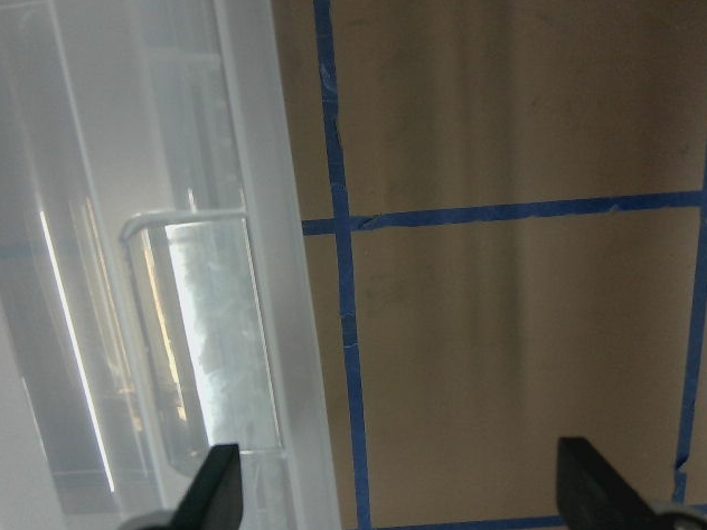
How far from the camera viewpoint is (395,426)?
0.371 metres

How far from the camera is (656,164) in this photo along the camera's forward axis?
32.5cm

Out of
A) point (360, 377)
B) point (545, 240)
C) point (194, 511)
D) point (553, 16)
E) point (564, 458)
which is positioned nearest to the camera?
point (194, 511)

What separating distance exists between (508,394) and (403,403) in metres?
0.074

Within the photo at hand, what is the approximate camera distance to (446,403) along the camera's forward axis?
1.203 ft

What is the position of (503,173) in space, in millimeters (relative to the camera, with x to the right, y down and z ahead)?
(95, -57, 327)

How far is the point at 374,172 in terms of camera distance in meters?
0.326

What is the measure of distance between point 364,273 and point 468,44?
6.04 inches

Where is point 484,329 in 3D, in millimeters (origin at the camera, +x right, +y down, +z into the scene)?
(89, 44, 353)

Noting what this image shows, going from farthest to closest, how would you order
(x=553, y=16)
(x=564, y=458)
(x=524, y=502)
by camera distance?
(x=524, y=502) → (x=553, y=16) → (x=564, y=458)

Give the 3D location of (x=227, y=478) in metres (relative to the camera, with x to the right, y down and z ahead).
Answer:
(-0.032, 0.054, 0.131)

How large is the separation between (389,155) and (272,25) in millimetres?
103

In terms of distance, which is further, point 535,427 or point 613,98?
point 535,427

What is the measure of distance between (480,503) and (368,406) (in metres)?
0.117

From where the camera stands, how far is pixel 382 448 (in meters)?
0.376

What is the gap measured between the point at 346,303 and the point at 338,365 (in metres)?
0.045

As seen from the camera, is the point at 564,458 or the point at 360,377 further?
the point at 360,377

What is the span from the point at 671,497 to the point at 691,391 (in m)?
0.088

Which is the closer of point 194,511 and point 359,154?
point 194,511

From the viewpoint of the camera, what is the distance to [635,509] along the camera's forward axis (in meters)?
0.109

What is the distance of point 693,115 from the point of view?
1.042 feet

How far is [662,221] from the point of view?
1.097ft

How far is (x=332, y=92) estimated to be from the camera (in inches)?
12.38
